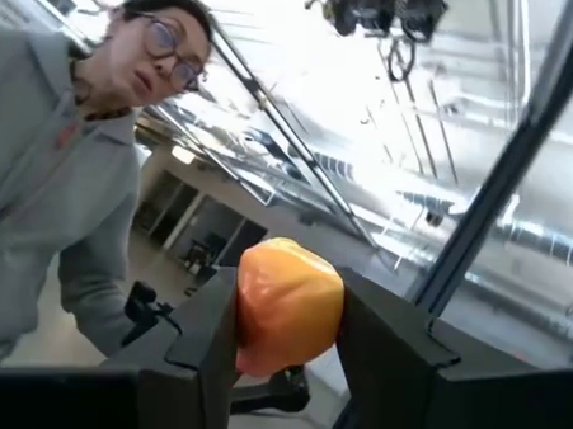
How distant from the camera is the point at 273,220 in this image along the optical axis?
16.411 ft

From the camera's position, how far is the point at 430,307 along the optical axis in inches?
22.56

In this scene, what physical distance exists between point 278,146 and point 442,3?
243.9 centimetres

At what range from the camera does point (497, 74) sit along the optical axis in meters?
2.48

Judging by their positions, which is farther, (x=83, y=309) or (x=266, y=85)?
(x=266, y=85)

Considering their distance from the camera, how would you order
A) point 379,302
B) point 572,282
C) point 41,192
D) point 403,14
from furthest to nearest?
point 572,282 > point 403,14 > point 41,192 > point 379,302

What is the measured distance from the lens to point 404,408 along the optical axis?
0.225 feet

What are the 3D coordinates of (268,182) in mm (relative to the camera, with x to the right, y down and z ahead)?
(-233, -396, 5045)

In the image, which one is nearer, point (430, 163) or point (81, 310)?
point (81, 310)

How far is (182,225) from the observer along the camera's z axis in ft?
15.68

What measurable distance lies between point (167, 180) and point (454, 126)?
321.4 cm

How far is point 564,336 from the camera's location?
143.07 inches

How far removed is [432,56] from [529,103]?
7.455ft

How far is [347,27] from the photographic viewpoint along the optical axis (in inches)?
96.25

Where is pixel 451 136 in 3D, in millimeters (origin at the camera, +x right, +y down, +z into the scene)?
(1214, -581, 3191)

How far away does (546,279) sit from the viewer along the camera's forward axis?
3657 mm

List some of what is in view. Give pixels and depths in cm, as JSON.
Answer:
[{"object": "person", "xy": [24, 199], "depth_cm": 45.9}]

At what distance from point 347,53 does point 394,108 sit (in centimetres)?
57.6
